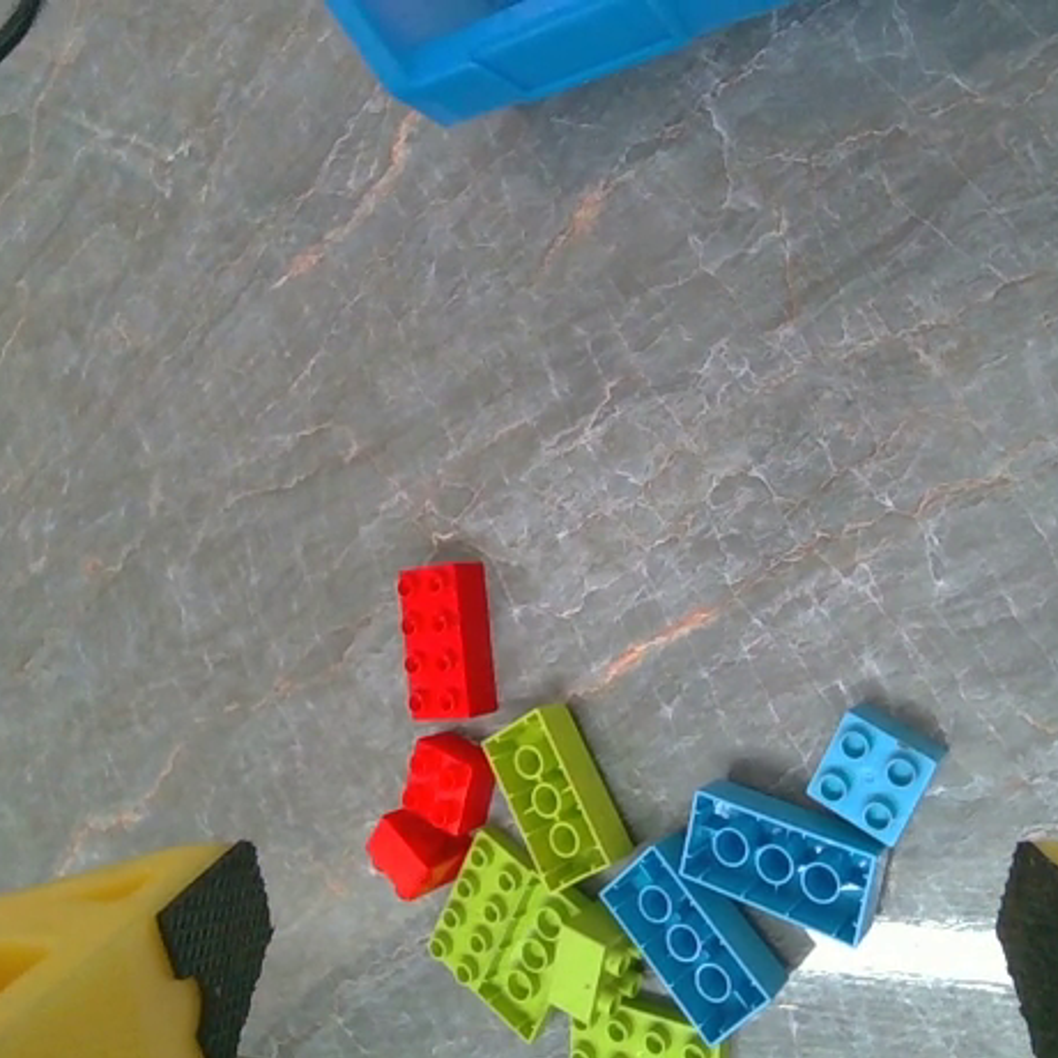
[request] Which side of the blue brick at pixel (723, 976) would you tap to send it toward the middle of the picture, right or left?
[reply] Right.
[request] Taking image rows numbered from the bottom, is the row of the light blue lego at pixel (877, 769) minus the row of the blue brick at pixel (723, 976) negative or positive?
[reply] Positive.
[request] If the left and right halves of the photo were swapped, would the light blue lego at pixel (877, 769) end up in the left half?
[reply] Yes.
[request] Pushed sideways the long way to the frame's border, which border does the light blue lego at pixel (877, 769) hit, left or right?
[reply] Left.
